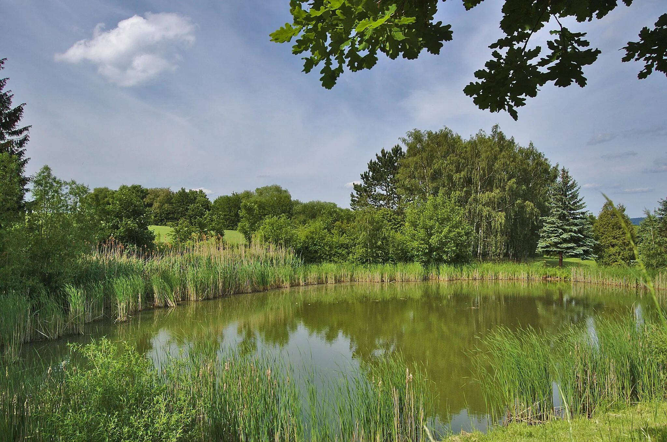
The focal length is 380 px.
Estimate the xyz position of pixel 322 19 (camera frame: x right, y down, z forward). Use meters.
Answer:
(-0.05, -1.04, 1.94)

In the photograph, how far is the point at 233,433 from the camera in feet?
11.1

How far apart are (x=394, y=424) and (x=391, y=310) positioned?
28.1 feet

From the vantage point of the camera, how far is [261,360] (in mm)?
5805

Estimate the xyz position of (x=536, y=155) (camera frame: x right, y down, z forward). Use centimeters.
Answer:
(1418, -461, 2636)

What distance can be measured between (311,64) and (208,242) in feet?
48.5

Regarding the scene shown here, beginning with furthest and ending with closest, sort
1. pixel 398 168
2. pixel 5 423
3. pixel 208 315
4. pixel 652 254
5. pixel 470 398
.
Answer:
pixel 398 168
pixel 652 254
pixel 208 315
pixel 470 398
pixel 5 423

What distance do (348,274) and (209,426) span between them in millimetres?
16198

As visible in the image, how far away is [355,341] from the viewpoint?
8.32 m

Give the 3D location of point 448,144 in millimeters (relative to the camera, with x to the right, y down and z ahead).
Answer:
(7894, -5237, 25844)

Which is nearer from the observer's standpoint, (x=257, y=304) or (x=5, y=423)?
(x=5, y=423)

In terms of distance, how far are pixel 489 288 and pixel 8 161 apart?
17.3 metres

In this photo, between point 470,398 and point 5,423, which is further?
point 470,398

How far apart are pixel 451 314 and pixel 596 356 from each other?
665 centimetres

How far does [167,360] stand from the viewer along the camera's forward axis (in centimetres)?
574

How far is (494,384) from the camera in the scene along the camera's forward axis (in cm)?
435

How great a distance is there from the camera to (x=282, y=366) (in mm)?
4816

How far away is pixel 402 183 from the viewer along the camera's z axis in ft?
88.3

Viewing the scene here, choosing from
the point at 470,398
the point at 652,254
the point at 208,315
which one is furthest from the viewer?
the point at 652,254

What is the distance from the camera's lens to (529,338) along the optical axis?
7.07 m

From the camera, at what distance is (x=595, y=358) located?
4.59 m

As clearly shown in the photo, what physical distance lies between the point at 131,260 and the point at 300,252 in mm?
9271

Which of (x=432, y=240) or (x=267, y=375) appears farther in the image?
(x=432, y=240)
